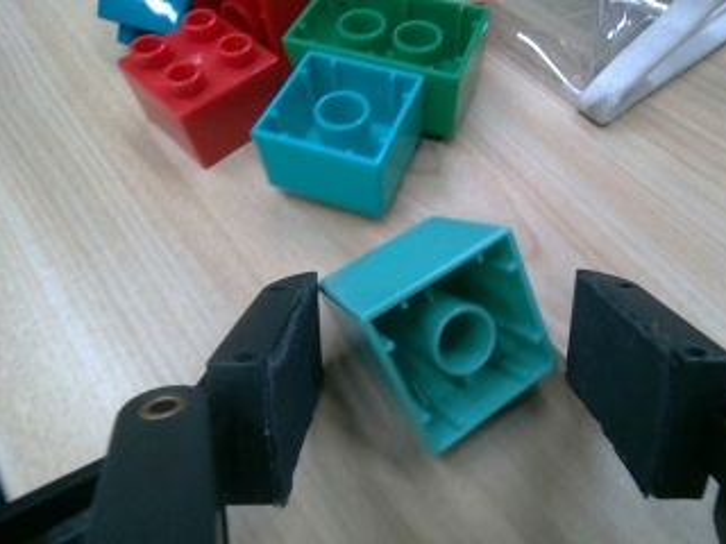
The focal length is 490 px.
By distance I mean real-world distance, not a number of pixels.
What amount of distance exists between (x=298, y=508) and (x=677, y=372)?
0.235 ft

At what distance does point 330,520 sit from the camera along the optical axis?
0.09 metres

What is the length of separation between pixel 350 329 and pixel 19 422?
0.253ft

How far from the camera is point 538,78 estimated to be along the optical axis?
0.497 ft

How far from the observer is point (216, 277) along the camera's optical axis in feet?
0.40

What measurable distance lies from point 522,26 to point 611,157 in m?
0.06

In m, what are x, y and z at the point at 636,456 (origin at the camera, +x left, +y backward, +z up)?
(-0.040, -0.068, -0.027)

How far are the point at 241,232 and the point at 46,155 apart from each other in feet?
0.22

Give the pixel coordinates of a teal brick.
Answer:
(436,329)

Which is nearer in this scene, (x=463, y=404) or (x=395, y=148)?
(x=463, y=404)

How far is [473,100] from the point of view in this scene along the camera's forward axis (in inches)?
5.82

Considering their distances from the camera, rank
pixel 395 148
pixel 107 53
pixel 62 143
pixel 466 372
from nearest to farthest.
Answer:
pixel 466 372 → pixel 395 148 → pixel 62 143 → pixel 107 53

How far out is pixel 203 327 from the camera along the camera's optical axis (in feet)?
0.38

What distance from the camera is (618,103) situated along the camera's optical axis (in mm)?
134

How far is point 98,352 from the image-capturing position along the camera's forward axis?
0.12 metres

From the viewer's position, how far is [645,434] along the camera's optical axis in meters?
0.07

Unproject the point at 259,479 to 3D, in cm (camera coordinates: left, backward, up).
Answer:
(1.3, -6.6, -2.7)

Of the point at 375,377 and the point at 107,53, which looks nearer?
the point at 375,377
